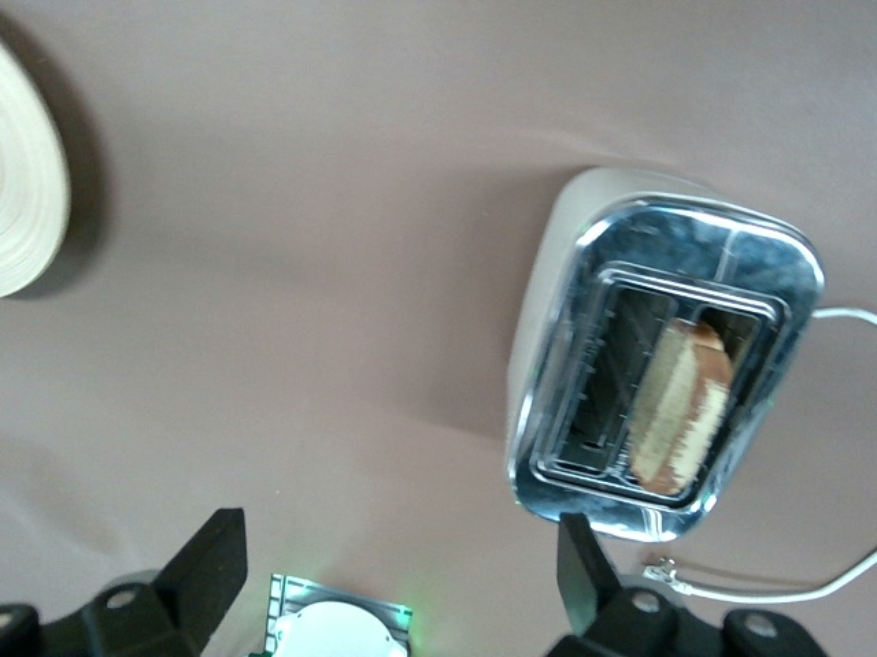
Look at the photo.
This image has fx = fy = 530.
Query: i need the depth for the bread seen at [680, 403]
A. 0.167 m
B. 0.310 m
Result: B
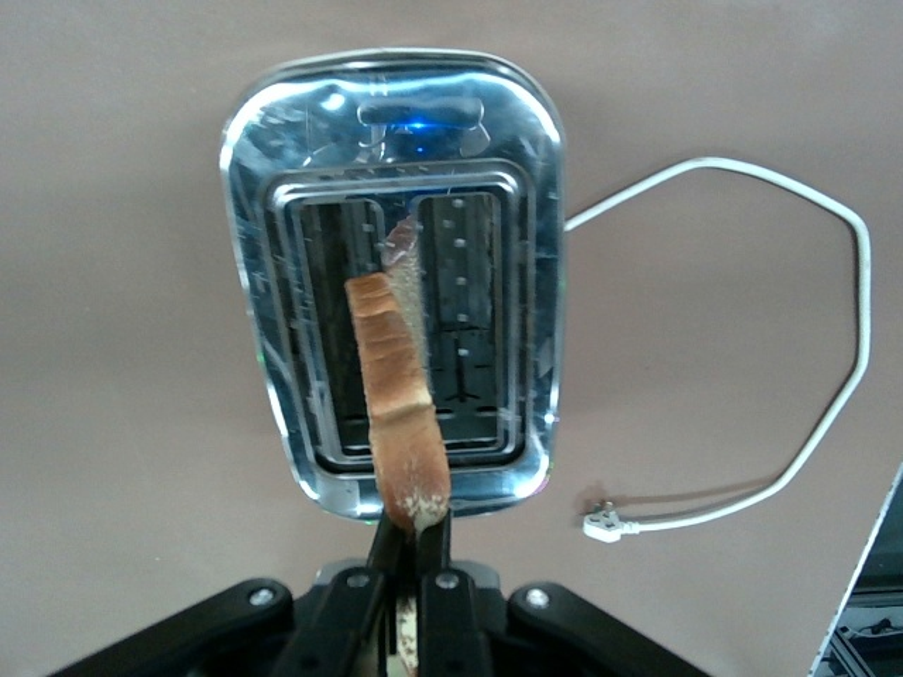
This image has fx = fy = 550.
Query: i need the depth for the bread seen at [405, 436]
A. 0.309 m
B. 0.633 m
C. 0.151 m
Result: C
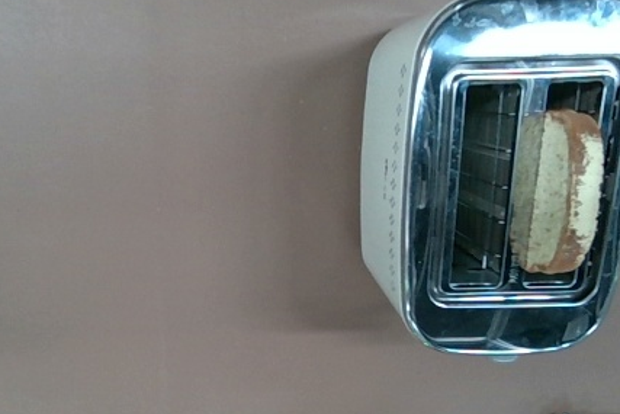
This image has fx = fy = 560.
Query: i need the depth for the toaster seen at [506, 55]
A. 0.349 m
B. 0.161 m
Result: A
